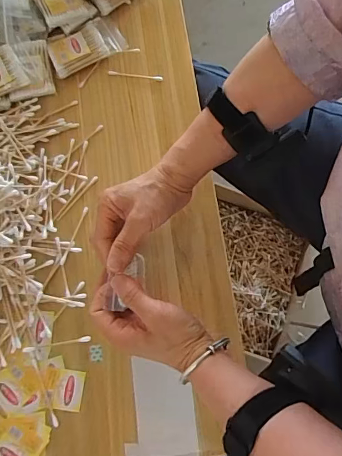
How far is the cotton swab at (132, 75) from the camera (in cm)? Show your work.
Edge pixels: (107, 73), (163, 78)
Physical span ≈ 7.4 cm
Apparent span = √((163 - 107)² + (78 - 73)²) = 56 px
Focal length ≈ 420 px
Depth = focal length × physical span / apparent span = 420 × 7.4 / 56 = 55.5 cm
